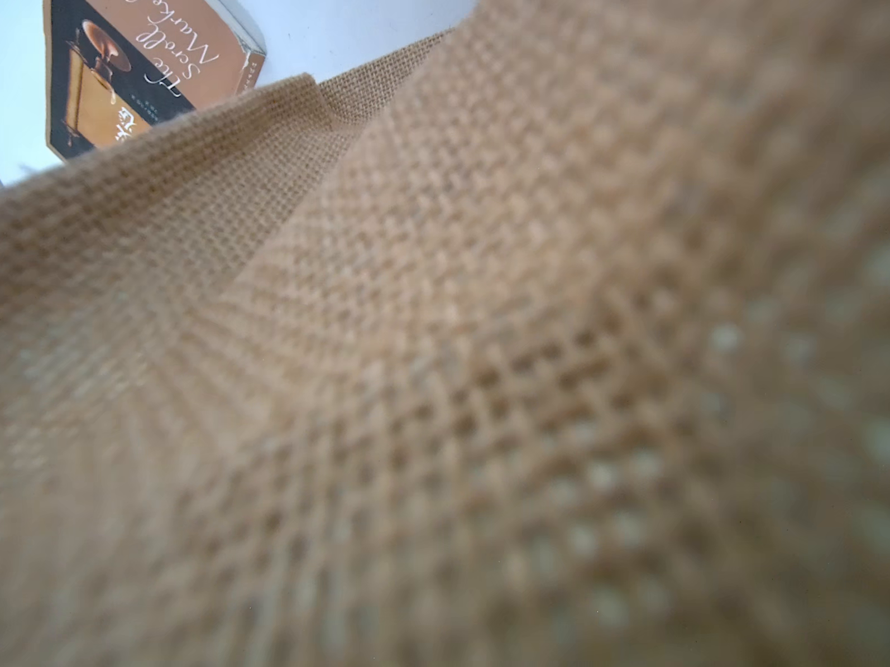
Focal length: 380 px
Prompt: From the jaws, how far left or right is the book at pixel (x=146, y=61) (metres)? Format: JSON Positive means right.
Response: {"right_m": -0.235}

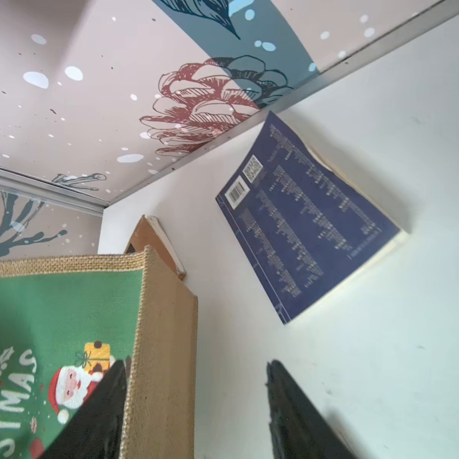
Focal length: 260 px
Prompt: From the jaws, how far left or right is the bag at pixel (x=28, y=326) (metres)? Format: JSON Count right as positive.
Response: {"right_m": -0.142}

